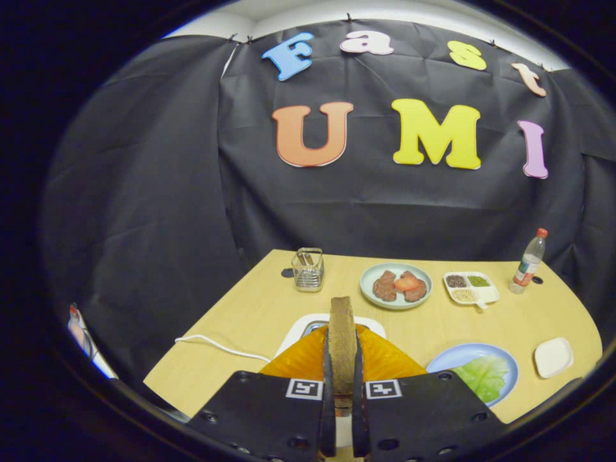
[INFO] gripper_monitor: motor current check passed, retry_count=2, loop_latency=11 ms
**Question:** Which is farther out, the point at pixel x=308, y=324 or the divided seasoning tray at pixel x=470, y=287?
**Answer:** the divided seasoning tray

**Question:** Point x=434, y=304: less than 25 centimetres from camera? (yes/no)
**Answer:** no

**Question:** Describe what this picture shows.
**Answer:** A gripper holds a brown item over a light wooden table set with plates, food, a divided tray and a bottle, with colourful letters on a black curtain behind.

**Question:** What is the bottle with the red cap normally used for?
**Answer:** It is normally used for holding a drink or another liquid.

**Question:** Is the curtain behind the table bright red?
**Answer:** No, the curtain is black.

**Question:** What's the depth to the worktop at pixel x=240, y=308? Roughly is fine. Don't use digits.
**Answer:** forty-seven centimetres

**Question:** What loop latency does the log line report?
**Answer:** The log line reports a loop latency of 11 ms.

